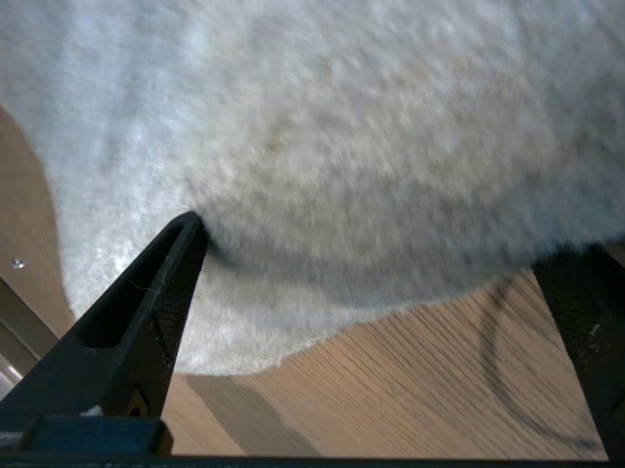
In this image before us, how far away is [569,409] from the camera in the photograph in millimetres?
140

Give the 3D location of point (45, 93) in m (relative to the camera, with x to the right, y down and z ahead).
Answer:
(-0.129, -0.068, 0.210)

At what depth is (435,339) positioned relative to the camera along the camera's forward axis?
0.522 feet

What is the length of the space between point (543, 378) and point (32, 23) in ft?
0.864

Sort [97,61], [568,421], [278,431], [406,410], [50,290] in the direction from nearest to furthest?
[568,421] < [97,61] < [406,410] < [278,431] < [50,290]

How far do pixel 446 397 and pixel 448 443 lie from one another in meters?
0.034

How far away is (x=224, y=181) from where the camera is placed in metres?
0.140

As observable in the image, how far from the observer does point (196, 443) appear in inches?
18.33

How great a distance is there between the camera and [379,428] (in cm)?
22.2

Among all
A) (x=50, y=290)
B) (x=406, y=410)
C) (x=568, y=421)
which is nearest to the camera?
(x=568, y=421)

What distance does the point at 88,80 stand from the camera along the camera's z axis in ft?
0.590

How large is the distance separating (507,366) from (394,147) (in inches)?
3.79

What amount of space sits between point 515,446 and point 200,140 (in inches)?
6.74

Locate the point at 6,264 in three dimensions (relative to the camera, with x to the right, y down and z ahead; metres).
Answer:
(-0.365, 0.036, 0.518)

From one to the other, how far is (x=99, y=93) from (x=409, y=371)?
0.176m

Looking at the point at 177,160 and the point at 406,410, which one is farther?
the point at 406,410

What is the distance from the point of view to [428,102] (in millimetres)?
92

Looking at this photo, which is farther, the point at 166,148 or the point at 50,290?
the point at 50,290

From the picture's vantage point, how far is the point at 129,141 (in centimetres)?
17.5

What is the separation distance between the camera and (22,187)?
1.109ft

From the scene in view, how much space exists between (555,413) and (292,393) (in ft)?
0.508

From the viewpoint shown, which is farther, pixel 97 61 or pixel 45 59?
pixel 45 59

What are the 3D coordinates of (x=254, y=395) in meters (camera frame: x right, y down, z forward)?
(-0.040, 0.114, 0.295)
